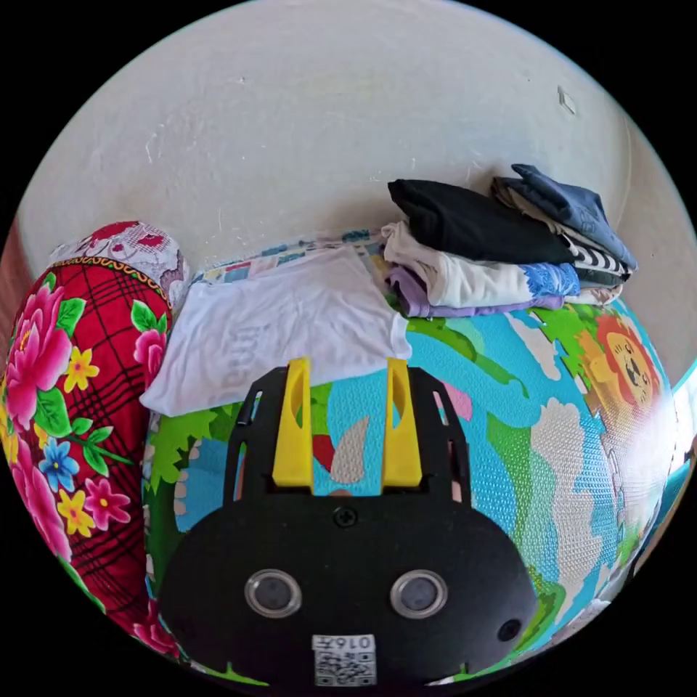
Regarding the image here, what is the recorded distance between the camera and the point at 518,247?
0.849 ft

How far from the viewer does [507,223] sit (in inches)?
11.24

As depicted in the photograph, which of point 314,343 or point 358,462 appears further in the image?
point 314,343

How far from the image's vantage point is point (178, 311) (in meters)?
0.403

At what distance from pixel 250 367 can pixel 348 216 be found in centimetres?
49.0

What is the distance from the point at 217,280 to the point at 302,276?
269 millimetres

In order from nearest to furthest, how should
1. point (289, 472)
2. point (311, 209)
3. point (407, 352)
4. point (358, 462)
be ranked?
1. point (289, 472)
2. point (358, 462)
3. point (407, 352)
4. point (311, 209)

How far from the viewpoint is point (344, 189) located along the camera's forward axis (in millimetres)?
440

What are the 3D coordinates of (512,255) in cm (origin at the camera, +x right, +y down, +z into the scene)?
(27.9, -17.3, 26.4)

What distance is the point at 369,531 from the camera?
4.2cm

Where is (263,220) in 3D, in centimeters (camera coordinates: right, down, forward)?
(-24.6, -37.0, 46.0)

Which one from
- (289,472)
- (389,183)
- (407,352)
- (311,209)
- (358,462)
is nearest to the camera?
(289,472)

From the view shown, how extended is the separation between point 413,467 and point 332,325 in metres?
0.306

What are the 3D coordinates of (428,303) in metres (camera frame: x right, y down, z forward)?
(0.123, -0.083, 0.311)

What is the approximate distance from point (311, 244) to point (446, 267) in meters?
0.418

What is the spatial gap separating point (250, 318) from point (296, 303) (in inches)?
3.99

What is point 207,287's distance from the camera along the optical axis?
1.567ft

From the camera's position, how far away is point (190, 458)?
213 millimetres

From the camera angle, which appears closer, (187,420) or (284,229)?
(187,420)

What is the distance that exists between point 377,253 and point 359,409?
0.413 meters

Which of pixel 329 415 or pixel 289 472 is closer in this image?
pixel 289 472

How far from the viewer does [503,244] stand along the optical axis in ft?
0.845

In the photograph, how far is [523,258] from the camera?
0.871 ft
